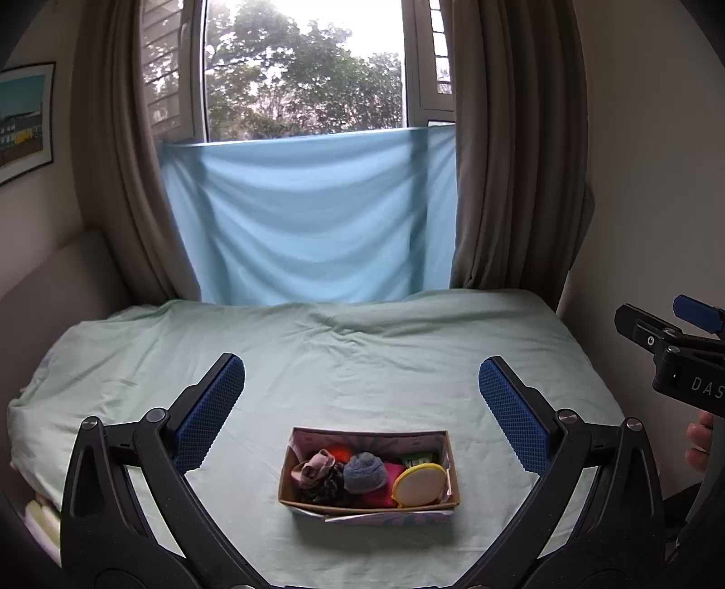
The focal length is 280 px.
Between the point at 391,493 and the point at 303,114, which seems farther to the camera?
the point at 303,114

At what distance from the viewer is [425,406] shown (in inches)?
24.85

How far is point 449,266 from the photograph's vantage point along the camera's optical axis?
3.683ft

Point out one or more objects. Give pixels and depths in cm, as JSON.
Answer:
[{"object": "rolled grey-blue sock", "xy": [365, 472], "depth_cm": 41.0}, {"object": "pale green bedsheet", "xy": [362, 362], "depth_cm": 78.1}, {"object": "small open cardboard box", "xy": [369, 502], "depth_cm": 41.0}, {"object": "pinkish knotted cloth", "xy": [313, 466], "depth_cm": 42.9}]

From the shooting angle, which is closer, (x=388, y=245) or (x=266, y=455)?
(x=266, y=455)

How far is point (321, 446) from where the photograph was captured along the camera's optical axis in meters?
0.514

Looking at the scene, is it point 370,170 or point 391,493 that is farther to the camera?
point 370,170

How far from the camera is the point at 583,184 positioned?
732 millimetres

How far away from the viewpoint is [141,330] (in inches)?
32.22

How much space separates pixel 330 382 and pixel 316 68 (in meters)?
1.165

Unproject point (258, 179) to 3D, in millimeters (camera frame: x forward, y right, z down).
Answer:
(981, -398, -399)

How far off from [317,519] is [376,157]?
3.613ft

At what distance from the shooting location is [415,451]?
50.4 centimetres

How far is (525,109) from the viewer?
692 millimetres

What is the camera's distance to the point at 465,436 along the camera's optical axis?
0.542 metres

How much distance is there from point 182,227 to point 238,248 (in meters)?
0.302

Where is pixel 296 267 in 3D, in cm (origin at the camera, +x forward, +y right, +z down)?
(114.6, -27.3, -6.5)

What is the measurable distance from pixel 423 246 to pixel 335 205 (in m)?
0.404
